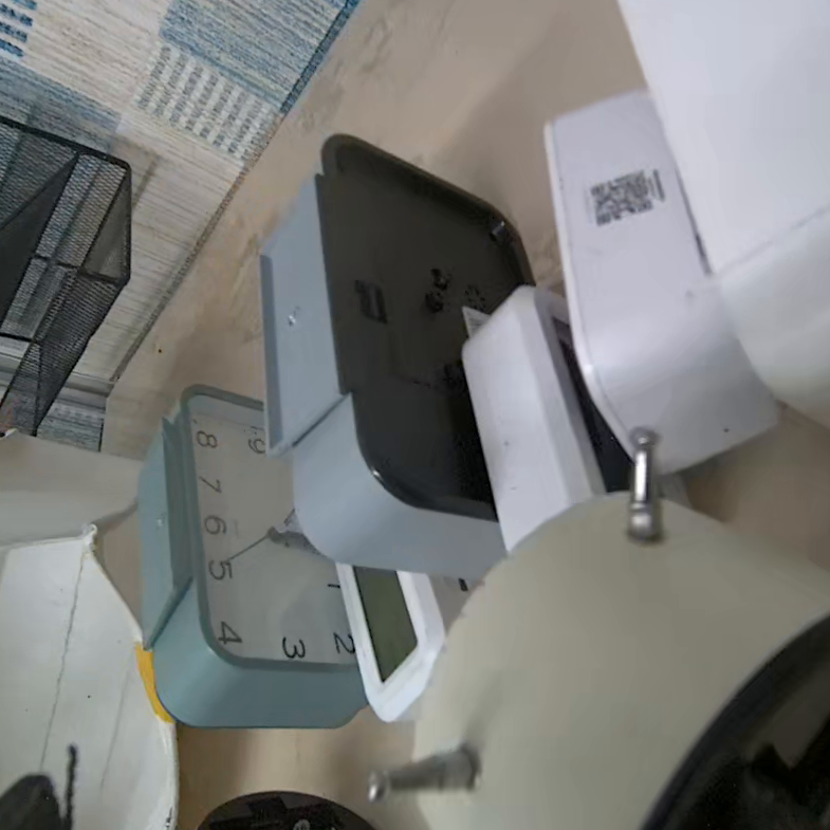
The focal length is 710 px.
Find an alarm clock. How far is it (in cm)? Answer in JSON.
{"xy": [242, 597], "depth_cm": 29.6}
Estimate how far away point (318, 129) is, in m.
0.53
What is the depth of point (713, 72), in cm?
15.9
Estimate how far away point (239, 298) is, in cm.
59.8
